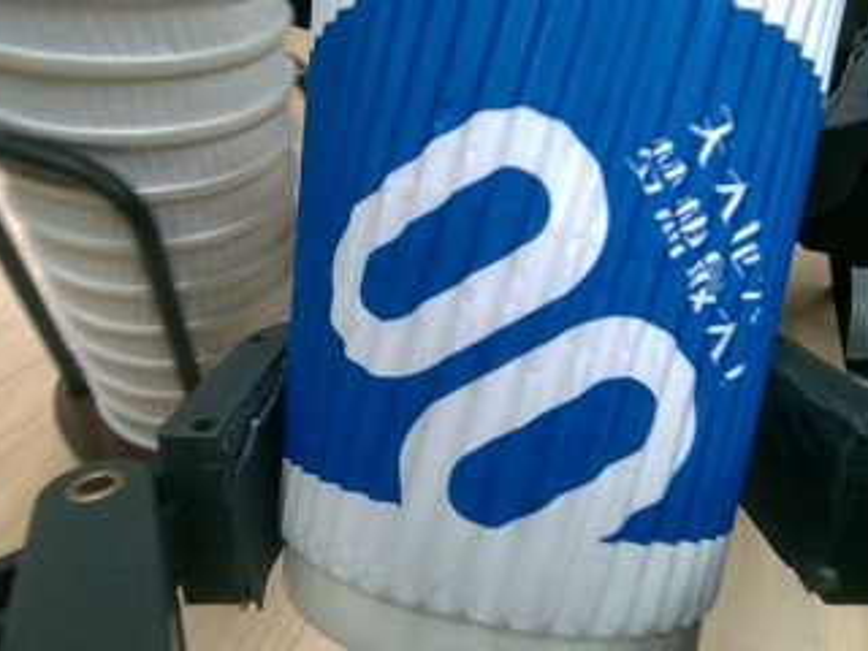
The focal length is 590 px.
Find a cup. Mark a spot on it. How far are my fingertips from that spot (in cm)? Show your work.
Where the fingertips would meet: at (495, 364), depth ≈ 11.4 cm
Cup: at (522, 337), depth ≈ 5.7 cm
Forward = object depth - fingertip depth = 5.7 - 11.4 = -5.7 cm
Right of the fingertips ≈ -0.2 cm
Down from the fingertips ≈ -0.6 cm
Distance = sqrt(forward^2 + right^2 + down^2) = sqrt((-5.7)^2 + (-0.2)^2 + (-0.6)^2) = 5.7 cm
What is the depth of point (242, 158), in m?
0.149
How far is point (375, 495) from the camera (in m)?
0.063
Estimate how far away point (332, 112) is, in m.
0.061
